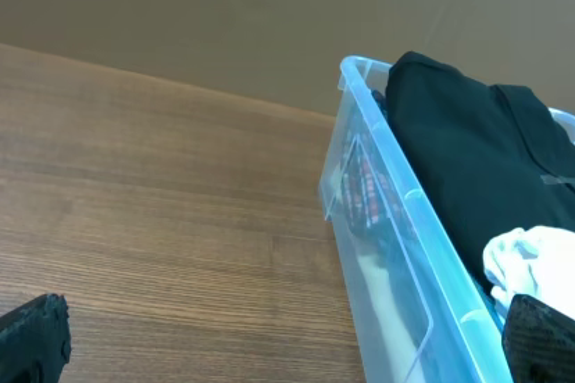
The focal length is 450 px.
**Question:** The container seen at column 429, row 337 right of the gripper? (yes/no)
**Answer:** yes

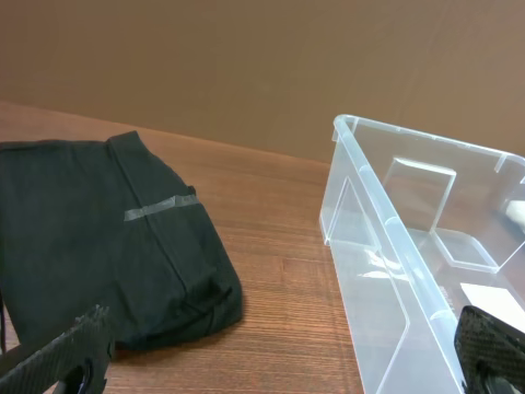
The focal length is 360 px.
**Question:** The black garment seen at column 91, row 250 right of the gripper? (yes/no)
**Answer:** no

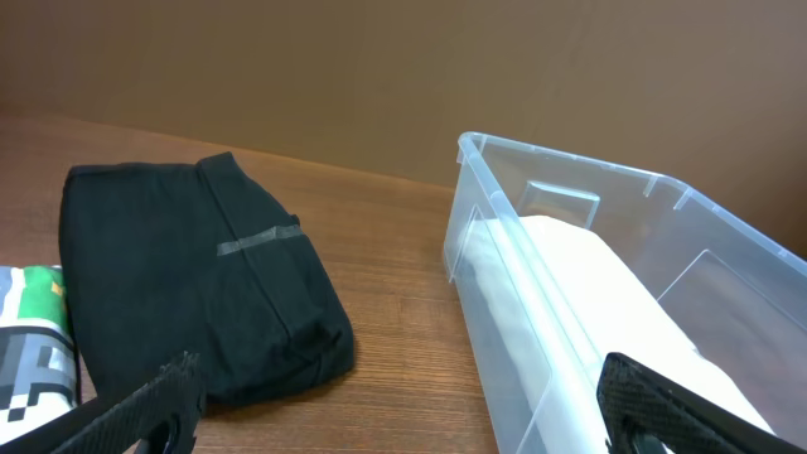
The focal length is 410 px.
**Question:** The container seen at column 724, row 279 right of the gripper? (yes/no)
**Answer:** yes

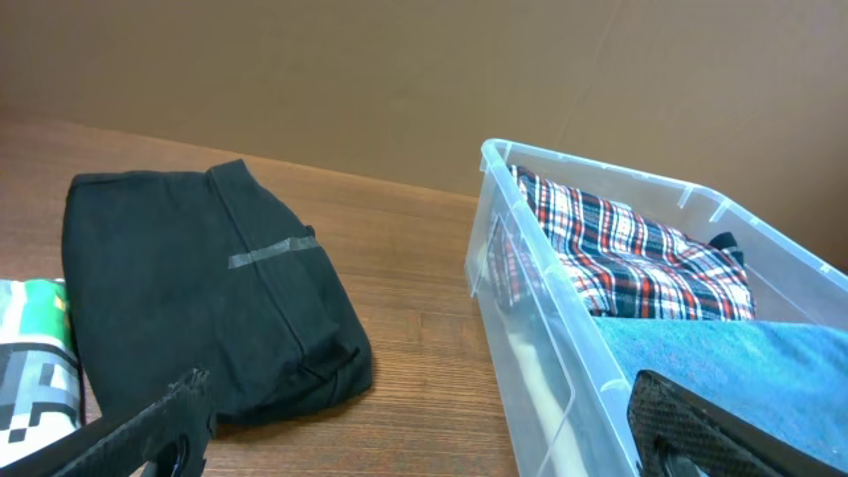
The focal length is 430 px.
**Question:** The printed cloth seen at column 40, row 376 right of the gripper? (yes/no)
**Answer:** no

